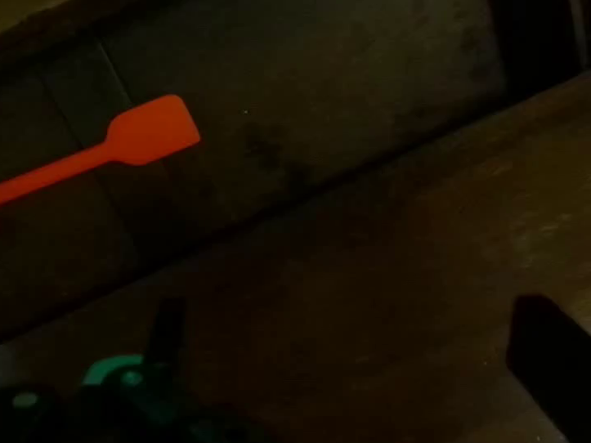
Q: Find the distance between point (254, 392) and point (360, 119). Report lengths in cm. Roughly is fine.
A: 31 centimeters.
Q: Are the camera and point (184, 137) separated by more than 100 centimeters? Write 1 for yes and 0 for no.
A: 0
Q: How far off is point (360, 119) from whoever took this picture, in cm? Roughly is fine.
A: 64 centimeters.
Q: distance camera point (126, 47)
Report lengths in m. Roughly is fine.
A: 0.57 meters.
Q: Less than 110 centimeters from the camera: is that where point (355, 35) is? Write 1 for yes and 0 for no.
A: 1
